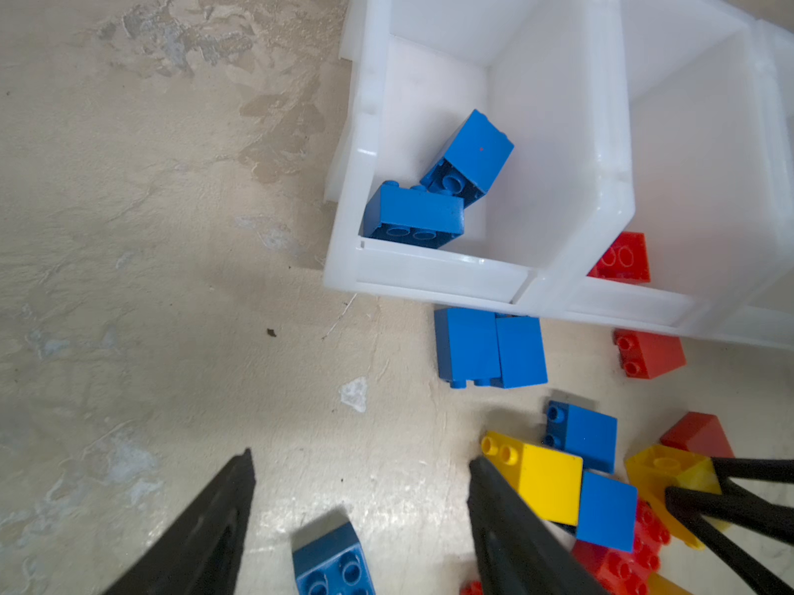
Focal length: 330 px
In standard image coordinates, where y grows downward, which of the red lego at x=651, y=354 or the blue lego at x=475, y=153 has the smaller y value?
A. the blue lego B. the red lego
-> A. the blue lego
From the camera's view, the space between the blue lego at x=475, y=153 and the red lego at x=651, y=354 lies on which side of the blue lego at x=475, y=153, left or right?
A. left B. right
-> B. right
If someone pokes the left side of the red lego at x=651, y=354 from the camera's perspective, does it slide farther or closer with respect to the blue lego at x=475, y=153?
A. farther B. closer
-> A. farther
Sliding the camera sideways to get the blue brick at x=581, y=430 out of the shot quickest, which way should it move, left or right?
A. right B. left
-> B. left
